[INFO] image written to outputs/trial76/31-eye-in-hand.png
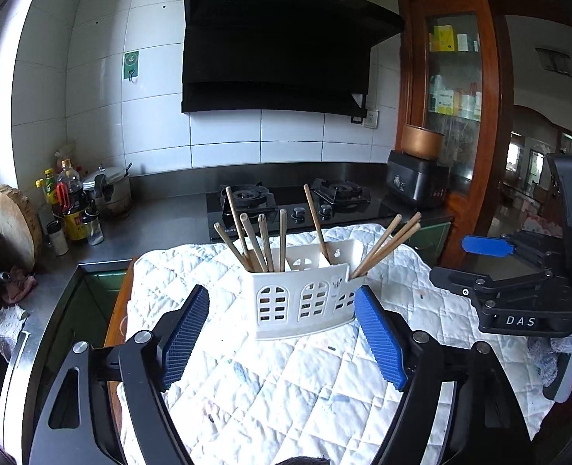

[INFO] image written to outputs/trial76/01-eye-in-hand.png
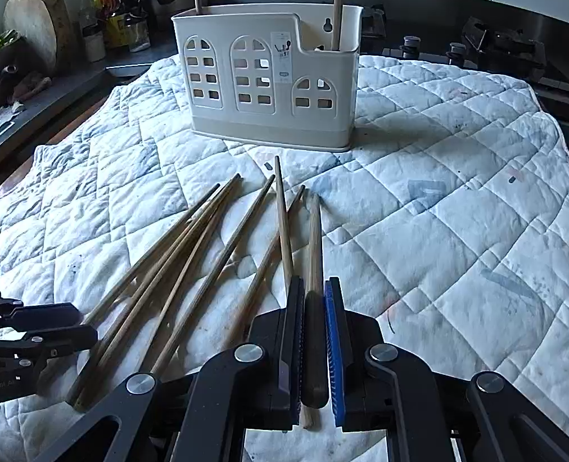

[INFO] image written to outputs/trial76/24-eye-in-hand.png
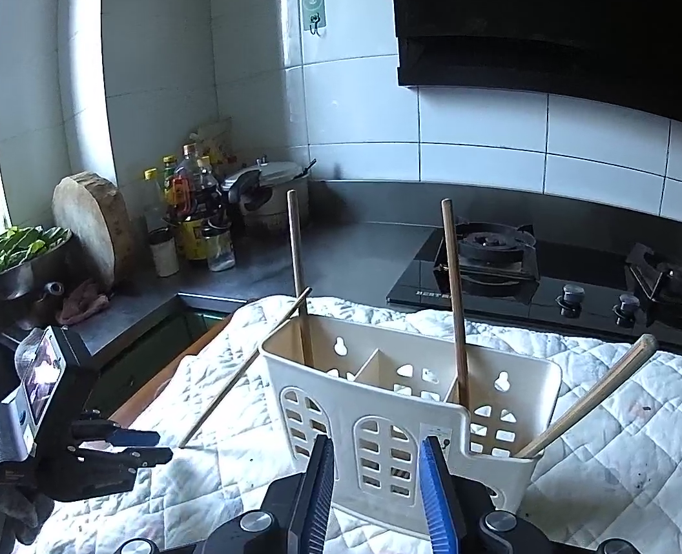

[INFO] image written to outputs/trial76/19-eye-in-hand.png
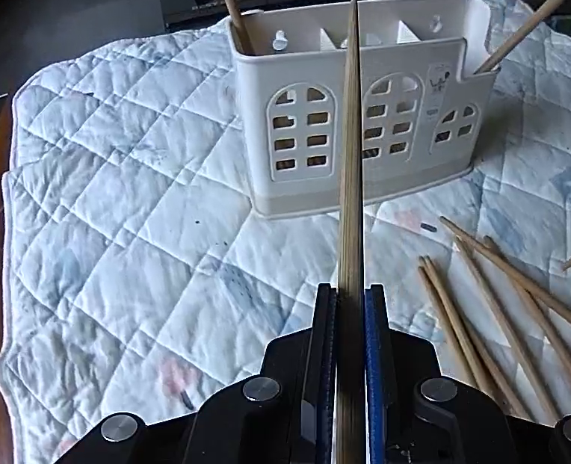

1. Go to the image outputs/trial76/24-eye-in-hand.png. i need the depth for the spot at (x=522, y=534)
6.4 centimeters
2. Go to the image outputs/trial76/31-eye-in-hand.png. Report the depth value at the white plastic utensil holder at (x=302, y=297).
33.8 centimeters
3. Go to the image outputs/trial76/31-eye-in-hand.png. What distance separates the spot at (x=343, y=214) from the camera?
89.8 centimeters
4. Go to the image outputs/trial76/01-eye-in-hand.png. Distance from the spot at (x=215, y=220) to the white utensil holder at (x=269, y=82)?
14.8 centimeters
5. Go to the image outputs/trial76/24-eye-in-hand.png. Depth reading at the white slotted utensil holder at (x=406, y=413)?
21.2 centimeters
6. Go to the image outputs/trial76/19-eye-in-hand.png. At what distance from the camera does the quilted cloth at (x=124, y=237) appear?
36.2 centimeters
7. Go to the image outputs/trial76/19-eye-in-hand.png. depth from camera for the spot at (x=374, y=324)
10.4 centimeters
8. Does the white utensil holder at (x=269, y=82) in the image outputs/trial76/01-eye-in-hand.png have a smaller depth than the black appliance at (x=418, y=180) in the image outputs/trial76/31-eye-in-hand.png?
Yes
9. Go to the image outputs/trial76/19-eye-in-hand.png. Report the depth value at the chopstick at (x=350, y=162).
15.3 centimeters
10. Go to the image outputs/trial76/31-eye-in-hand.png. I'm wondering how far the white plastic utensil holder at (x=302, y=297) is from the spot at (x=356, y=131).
114.7 centimeters
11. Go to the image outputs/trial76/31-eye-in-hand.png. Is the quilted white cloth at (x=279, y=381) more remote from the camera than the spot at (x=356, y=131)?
No
